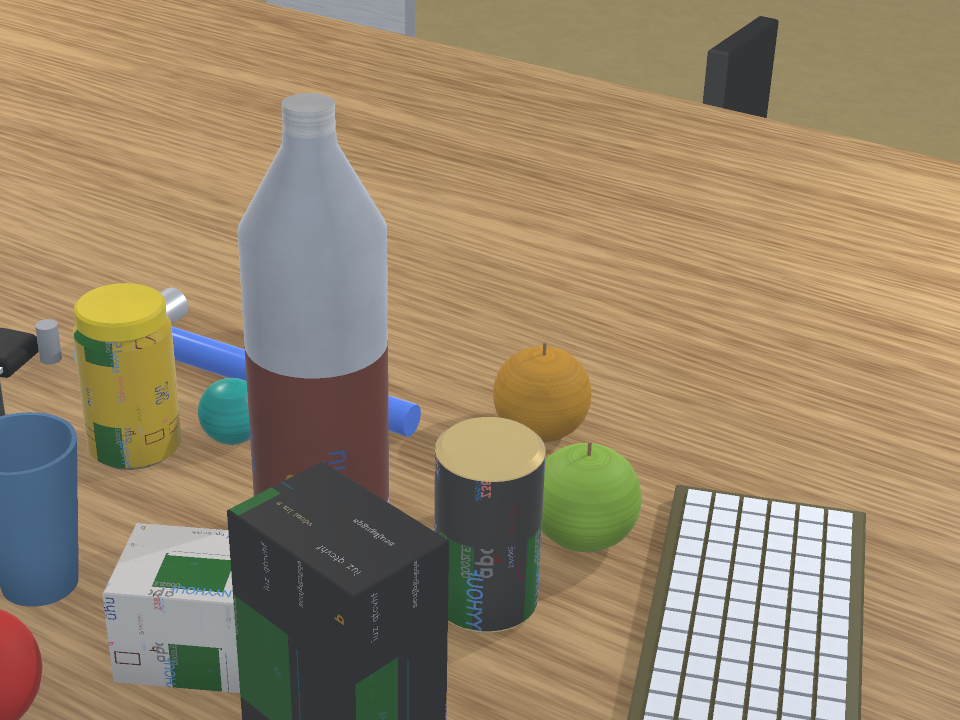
[request] Between the jar at pixel 127,376 and the bottle at pixel 315,310, what's closest to the camera?
a. the bottle b. the jar
[reply] a. the bottle
[request] how far away is the cup at pixel 38,508 from the camera in this shot
a. 497 mm b. 936 mm c. 264 mm
[reply] b. 936 mm
[request] What depth does the camera see the surface at 317,122 at?
a. 608 mm b. 875 mm c. 1259 mm
[reply] b. 875 mm
[request] Where along the depth axis is the can at pixel 490,520, counting from the camera?
a. 918 mm b. 1890 mm
[reply] a. 918 mm
[request] How far is the surface at 167,300 from where the picture was taken?
a. 9363 mm b. 1275 mm c. 2478 mm d. 4817 mm
[reply] b. 1275 mm
[request] Measure the straight-line distance from the cup at pixel 38,508 to the bottle at pixel 315,310.
a. 209 mm b. 143 mm c. 304 mm d. 98 mm
[reply] a. 209 mm
[request] What is the depth value of the surface at 542,194?
a. 2267 mm b. 1529 mm c. 1032 mm d. 3360 mm
[reply] b. 1529 mm
